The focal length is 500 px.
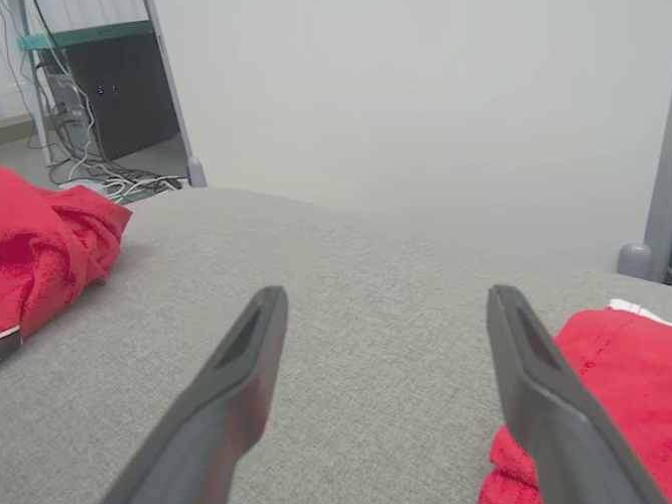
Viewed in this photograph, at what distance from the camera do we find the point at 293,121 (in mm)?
934

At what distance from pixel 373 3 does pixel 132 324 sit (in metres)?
0.595

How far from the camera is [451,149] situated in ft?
2.452

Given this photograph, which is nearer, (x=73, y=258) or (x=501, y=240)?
(x=73, y=258)

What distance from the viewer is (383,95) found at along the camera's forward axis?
2.576 feet

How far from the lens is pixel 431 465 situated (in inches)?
8.40

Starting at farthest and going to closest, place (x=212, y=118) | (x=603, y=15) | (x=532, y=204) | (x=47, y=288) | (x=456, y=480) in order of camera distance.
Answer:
1. (x=212, y=118)
2. (x=532, y=204)
3. (x=603, y=15)
4. (x=47, y=288)
5. (x=456, y=480)

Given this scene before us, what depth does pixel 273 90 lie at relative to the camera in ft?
3.072

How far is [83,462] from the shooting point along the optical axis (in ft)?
0.813

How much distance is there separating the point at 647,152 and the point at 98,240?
598 mm

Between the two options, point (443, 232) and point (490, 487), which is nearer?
point (490, 487)

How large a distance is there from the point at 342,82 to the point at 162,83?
1653mm

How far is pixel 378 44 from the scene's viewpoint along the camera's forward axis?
0.752 m

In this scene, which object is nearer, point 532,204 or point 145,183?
point 532,204

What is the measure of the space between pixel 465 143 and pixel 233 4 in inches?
19.82

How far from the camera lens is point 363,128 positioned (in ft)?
2.749

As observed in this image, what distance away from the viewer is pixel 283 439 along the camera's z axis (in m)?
0.238

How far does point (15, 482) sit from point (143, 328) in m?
0.115

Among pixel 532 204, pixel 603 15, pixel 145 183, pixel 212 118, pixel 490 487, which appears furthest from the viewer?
pixel 145 183

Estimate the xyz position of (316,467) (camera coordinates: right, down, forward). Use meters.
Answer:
(-0.008, 0.096, 0.222)

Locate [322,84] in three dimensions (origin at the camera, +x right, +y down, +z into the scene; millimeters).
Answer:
(-20, -286, 853)

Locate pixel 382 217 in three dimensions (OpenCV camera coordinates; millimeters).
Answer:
(85, -62, 891)

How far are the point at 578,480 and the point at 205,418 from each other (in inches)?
2.07
